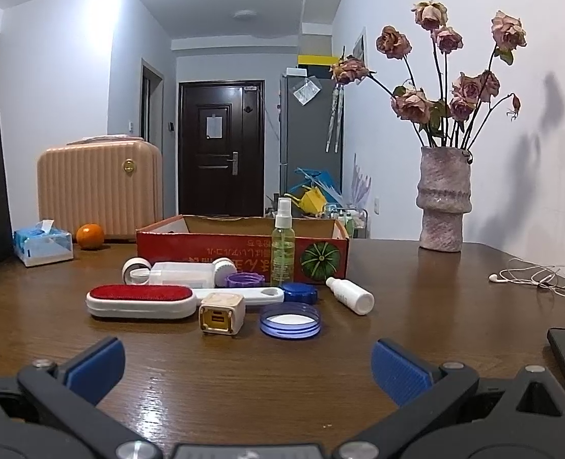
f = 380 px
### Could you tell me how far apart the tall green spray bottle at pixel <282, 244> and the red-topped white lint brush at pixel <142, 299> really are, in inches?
~8 in

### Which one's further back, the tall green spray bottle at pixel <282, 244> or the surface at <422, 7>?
the surface at <422, 7>

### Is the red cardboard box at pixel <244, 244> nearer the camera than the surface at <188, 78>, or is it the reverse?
the red cardboard box at pixel <244, 244>

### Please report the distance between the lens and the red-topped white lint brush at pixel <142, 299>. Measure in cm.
~40 cm

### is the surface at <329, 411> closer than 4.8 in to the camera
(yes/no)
no

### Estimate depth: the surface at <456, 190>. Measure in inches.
~32 in

